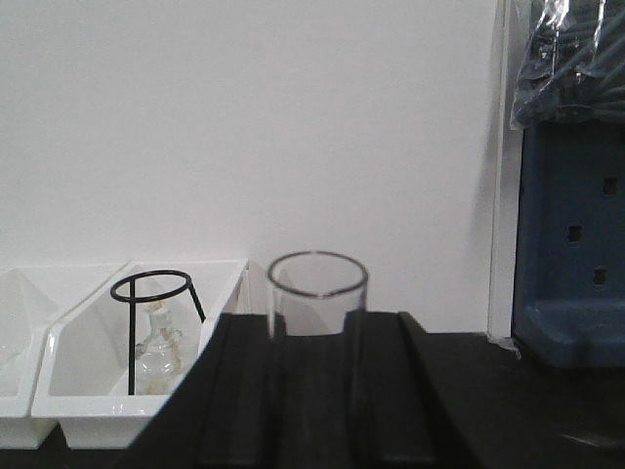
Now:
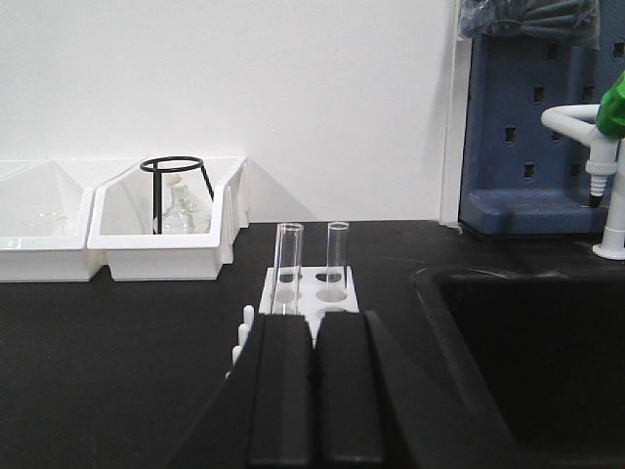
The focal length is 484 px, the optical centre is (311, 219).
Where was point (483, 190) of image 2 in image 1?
[544, 301]
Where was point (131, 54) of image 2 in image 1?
[110, 144]
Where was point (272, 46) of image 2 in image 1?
[279, 132]
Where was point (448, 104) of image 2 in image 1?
[495, 195]
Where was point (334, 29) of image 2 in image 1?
[352, 111]
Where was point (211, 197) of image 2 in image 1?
[201, 321]
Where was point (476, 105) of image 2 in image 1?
[531, 199]
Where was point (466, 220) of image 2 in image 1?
[522, 337]
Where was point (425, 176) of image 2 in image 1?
[467, 281]
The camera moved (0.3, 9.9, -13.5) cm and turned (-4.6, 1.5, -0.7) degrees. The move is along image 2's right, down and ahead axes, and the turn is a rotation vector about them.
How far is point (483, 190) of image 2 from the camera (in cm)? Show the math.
Same point in image 1: (544, 301)
Lens distortion: small
Without the rotation = (544, 301) rotated by (4.6, -1.5, 0.7) degrees = (526, 263)
Parallax in y = 263 - 190 = 73 px
Pixels from centre = 263 - 219 = 44 px
Depth = (focal length * move down - pixels from centre * move ahead) / parallax = (484 * 9.9 - 44 * (-13.5)) / 73 = (4791.6 - (-594)) / 73 = 5385.6 / 73 = 73.8 cm
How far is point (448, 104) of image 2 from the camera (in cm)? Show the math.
Same point in image 1: (495, 195)
Lens distortion: small
Without the rotation = (495, 195) rotated by (4.6, -1.5, 0.7) degrees = (482, 158)
Parallax in y = 158 - 104 = 54 px
Pixels from centre = 158 - 219 = -61 px
Depth = (focal length * move down - pixels from centre * move ahead) / parallax = (484 * 9.9 - (-61) * (-13.5)) / 54 = (4791.6 - 823.5) / 54 = 3968.1 / 54 = 73.5 cm
